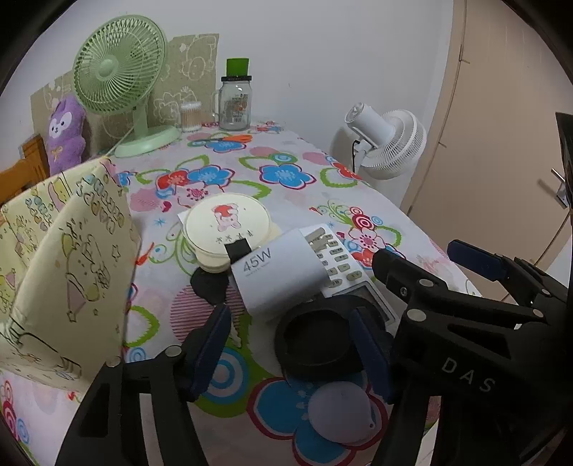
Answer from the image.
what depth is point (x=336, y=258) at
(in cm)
17.4
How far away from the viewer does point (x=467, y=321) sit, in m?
0.054
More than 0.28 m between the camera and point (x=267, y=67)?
yes
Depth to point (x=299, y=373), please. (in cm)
11.8
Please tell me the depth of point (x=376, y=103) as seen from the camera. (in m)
0.695
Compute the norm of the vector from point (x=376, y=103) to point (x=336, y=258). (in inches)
33.7
